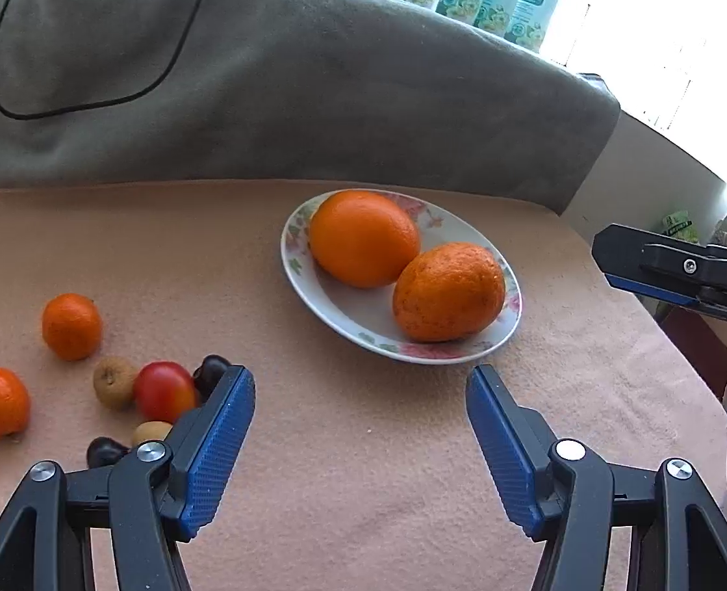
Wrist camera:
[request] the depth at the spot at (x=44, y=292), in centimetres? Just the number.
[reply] 19.8
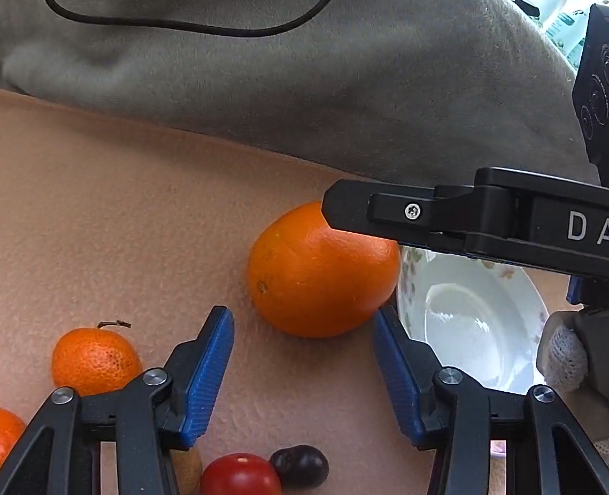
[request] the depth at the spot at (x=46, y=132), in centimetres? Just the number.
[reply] 15.4
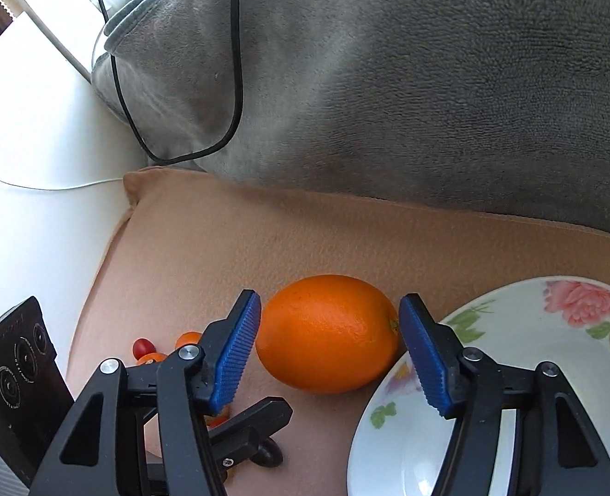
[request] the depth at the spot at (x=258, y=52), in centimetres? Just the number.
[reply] 10.6
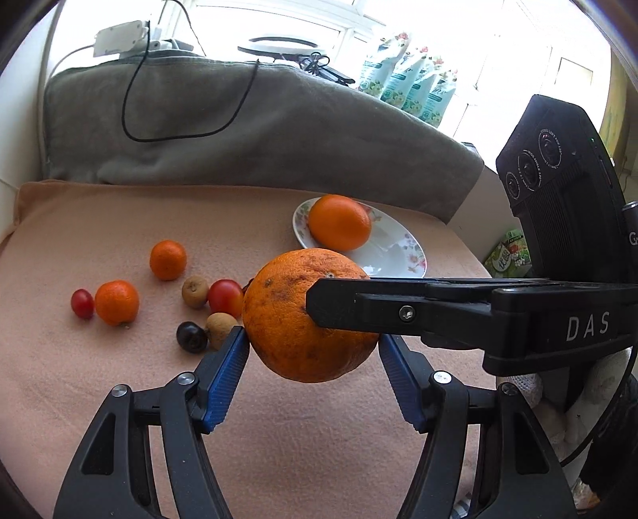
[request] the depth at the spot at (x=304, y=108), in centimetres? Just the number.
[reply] 26.8
